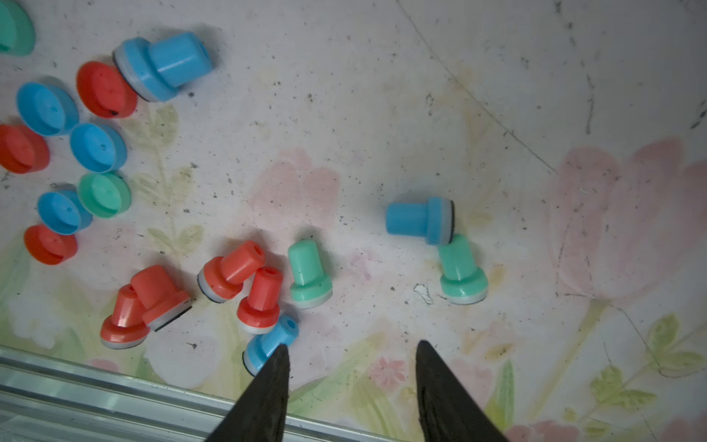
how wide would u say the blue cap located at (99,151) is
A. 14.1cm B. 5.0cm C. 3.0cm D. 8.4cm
C.
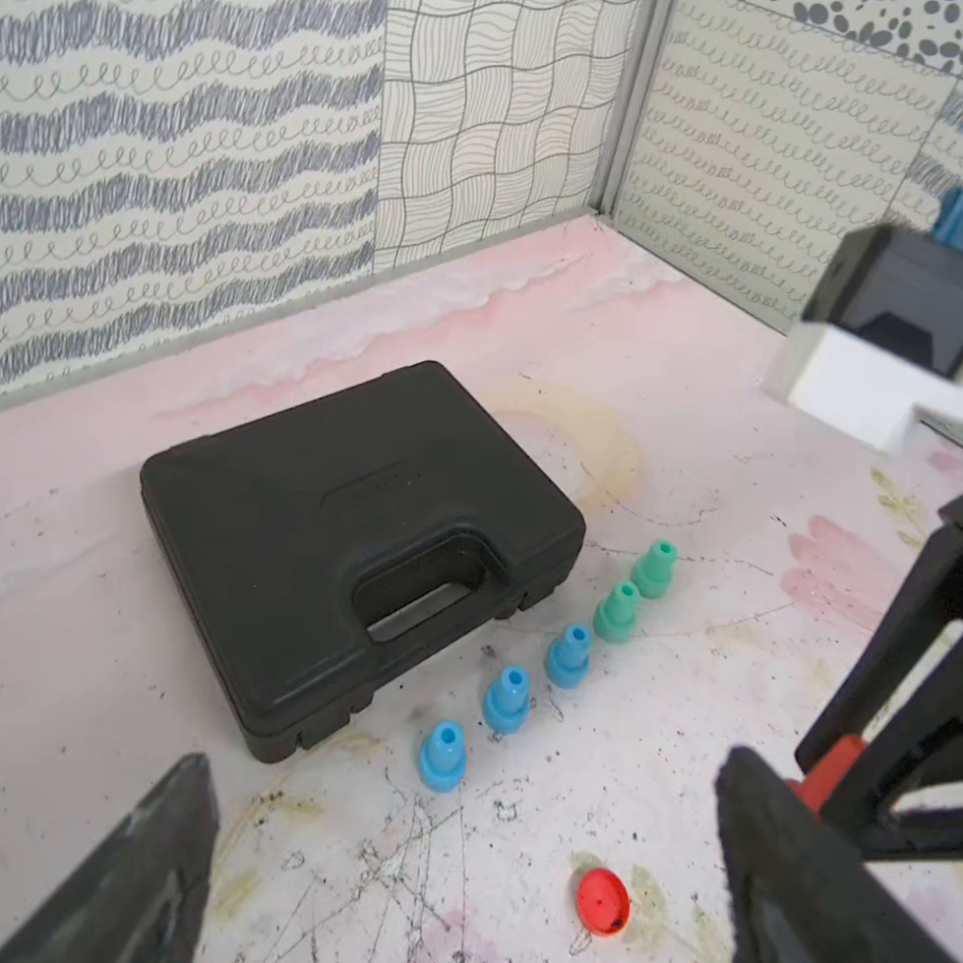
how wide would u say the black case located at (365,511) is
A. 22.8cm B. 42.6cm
A.
